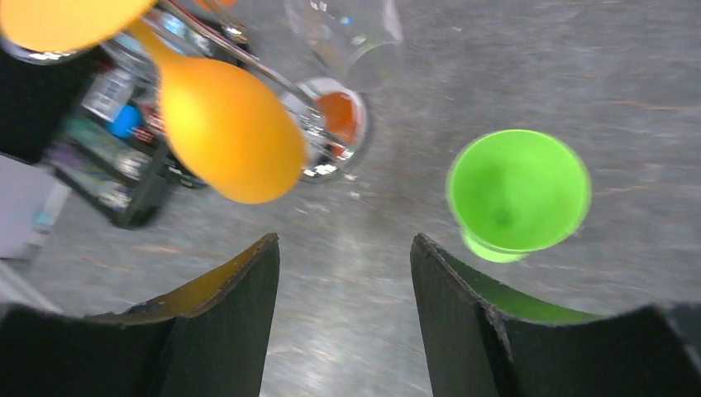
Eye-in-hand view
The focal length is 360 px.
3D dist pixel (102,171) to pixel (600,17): 67.7 cm
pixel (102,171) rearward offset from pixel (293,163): 24.8 cm
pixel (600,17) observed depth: 40.1 cm
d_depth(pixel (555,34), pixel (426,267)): 29.5 cm
